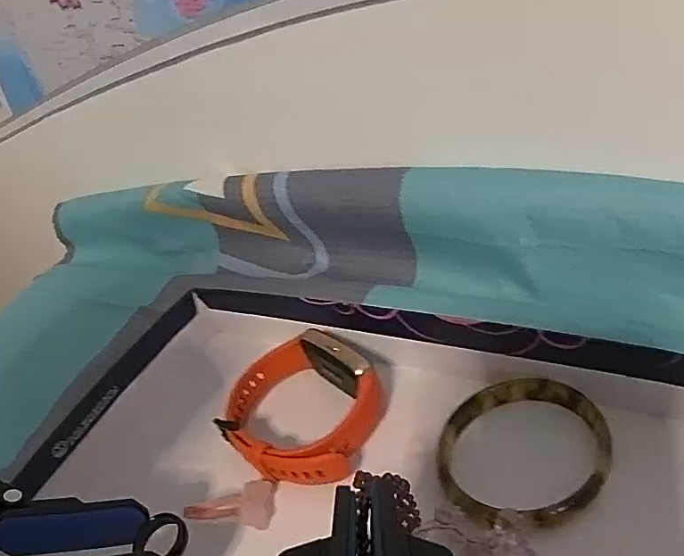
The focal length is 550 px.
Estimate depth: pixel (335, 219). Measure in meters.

That's 0.321 meters.

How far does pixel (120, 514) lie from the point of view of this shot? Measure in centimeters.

15.9 centimeters or so.

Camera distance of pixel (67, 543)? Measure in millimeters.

About 153 millimeters.

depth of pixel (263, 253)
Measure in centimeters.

Depth: 38.0 centimeters.

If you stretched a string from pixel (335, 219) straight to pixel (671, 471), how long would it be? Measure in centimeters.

Best guess: 22.7 centimeters.

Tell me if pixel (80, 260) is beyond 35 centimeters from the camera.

Yes

